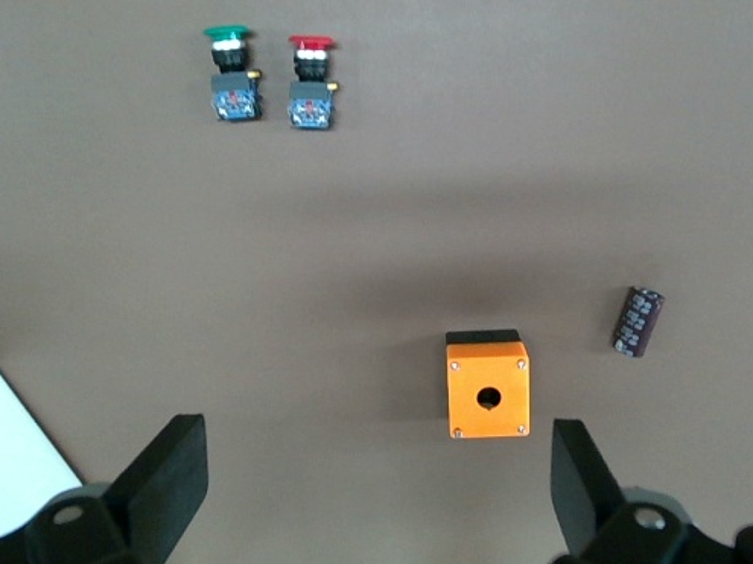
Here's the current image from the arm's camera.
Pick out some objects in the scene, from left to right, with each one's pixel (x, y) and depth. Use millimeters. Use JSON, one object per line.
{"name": "orange box", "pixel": [487, 370], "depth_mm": 523}
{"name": "black cylindrical capacitor", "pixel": [642, 306], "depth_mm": 547}

